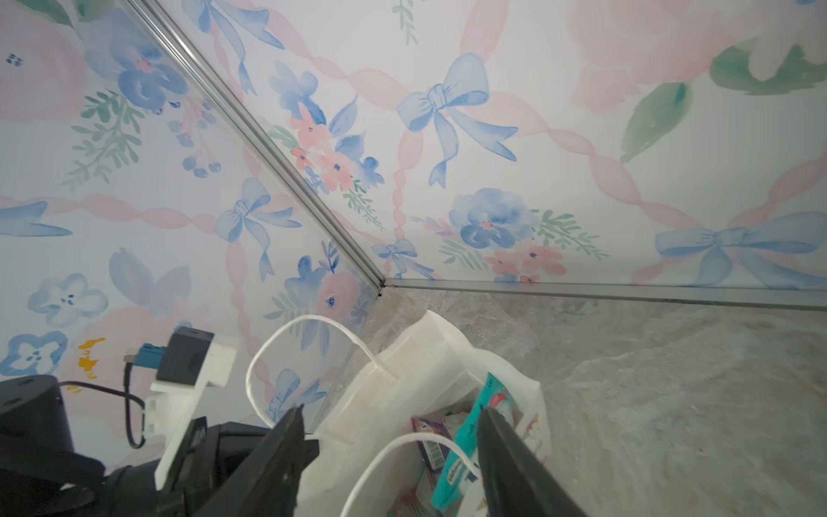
Prompt: How far ahead of your fingertips is the teal snack seen at (465, 447), counting only the way the gripper faces in cm?
Response: ~12.0 cm

Prompt: sideways offset the teal snack seen at (465, 447) vs gripper
(in cm)
Response: right by 6.9 cm

